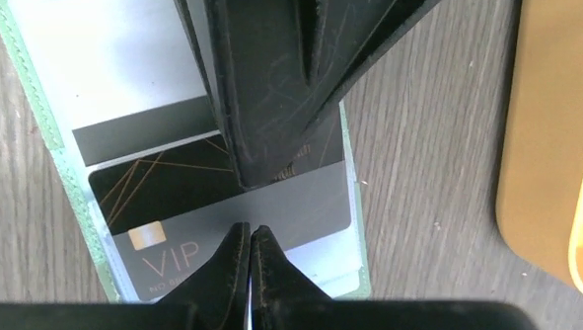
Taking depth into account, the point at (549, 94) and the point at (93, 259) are 0.178 m apart.
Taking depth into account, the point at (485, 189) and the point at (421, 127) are 0.051 m apart.
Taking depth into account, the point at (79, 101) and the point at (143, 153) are 0.024 m apart.
